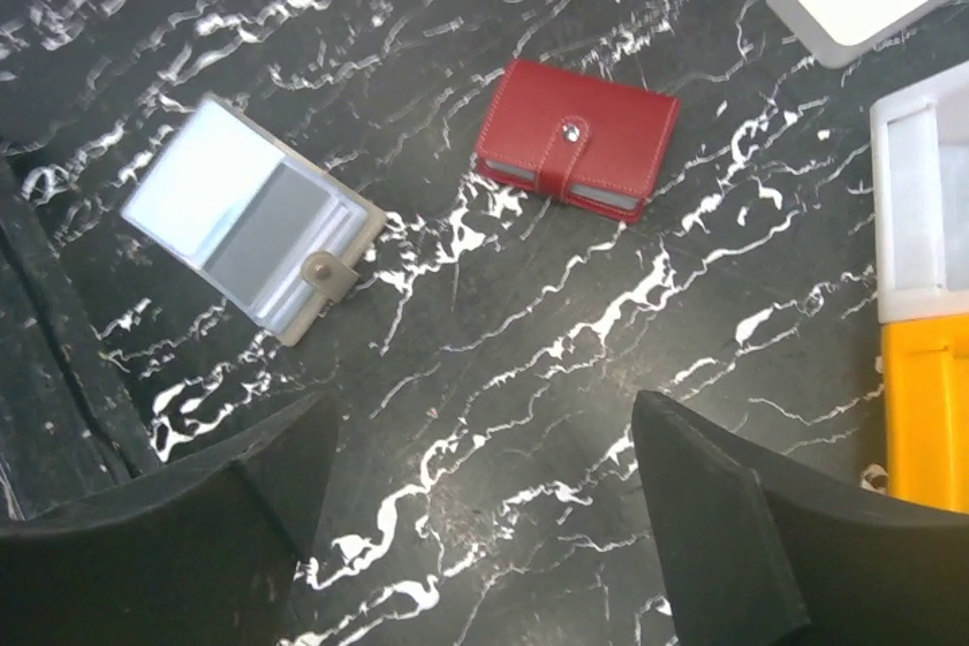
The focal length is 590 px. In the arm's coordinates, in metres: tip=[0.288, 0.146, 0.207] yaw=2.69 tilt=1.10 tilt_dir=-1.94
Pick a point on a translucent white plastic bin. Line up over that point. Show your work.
Translucent white plastic bin: at (964, 128)
Spot straight below the gripper: (526, 432)
Error right in the image ~ 0.240 m
Error up in the image ~ 0.153 m
Image right, in the arm's axes = (cos(yaw), sin(yaw)) = (cos(2.69), sin(2.69)) = (-0.900, 0.436)
Image up, in the arm's axes = (-sin(yaw), cos(yaw)) = (-0.436, -0.900)
Move = error right * image right + error up * image up = 0.240 * (-0.900, 0.436) + 0.153 * (-0.436, -0.900) = (-0.283, -0.033) m
Goal = tip + move = (0.288, 0.146) + (-0.283, -0.033) = (0.005, 0.113) m
Length of the move = sqrt((-0.283)**2 + (-0.033)**2) = 0.285 m
Lined up before moving (within 0.02 m)? 0.285 >= 0.02, so no
